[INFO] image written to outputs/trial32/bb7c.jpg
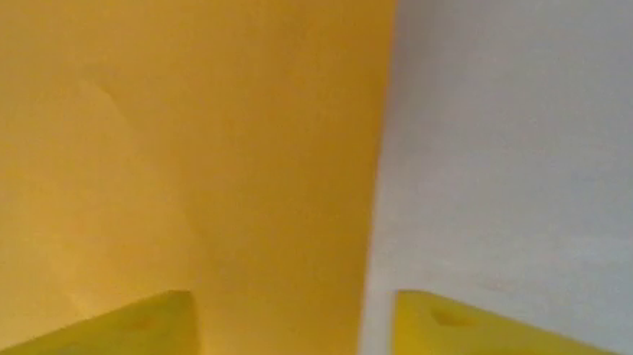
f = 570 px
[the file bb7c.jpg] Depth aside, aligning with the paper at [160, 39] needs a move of 3 centimetres left and 3 centimetres up.
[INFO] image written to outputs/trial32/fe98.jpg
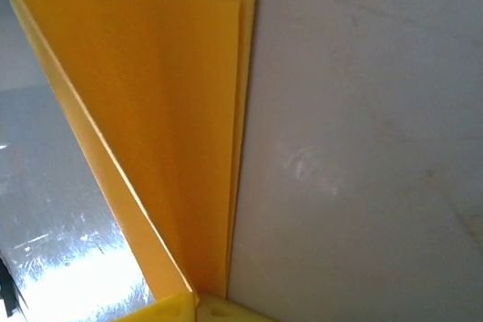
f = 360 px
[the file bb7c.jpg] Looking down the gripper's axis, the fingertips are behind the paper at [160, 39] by 4 centimetres.
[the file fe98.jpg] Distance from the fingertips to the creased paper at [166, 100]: 5 centimetres.
